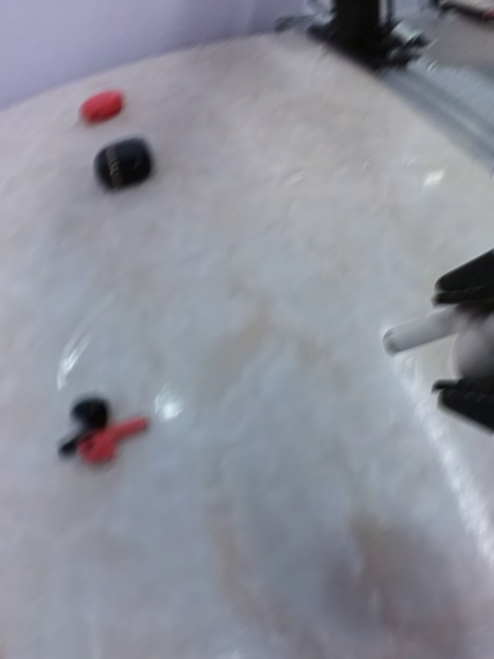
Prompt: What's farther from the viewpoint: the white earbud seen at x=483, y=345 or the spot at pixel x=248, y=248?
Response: Ranking the white earbud seen at x=483, y=345 and the spot at pixel x=248, y=248 by depth, the farther comes out as the spot at pixel x=248, y=248.

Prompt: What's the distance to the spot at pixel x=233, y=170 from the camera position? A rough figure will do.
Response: The spot at pixel x=233, y=170 lies at roughly 309 mm from the camera.

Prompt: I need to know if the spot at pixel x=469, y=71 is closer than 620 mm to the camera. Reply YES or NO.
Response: YES

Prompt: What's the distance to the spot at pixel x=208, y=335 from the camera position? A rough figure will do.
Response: The estimated depth of the spot at pixel x=208, y=335 from the camera is 216 mm.

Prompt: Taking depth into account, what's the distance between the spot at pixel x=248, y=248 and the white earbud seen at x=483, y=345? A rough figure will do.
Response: The Euclidean distance from the spot at pixel x=248, y=248 to the white earbud seen at x=483, y=345 measures 180 mm.

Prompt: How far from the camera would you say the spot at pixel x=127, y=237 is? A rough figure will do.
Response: Seen from the camera, the spot at pixel x=127, y=237 lies at a depth of 276 mm.

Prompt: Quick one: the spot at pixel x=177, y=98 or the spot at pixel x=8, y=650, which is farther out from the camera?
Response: Given the spot at pixel x=8, y=650 and the spot at pixel x=177, y=98, the farther one from the lens is the spot at pixel x=177, y=98.

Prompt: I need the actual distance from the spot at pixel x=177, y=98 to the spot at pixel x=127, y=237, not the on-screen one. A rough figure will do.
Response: Taking depth into account, the spot at pixel x=177, y=98 and the spot at pixel x=127, y=237 are 237 mm apart.

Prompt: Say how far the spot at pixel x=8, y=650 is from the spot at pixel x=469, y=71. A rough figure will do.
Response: Taking depth into account, the spot at pixel x=8, y=650 and the spot at pixel x=469, y=71 are 618 mm apart.

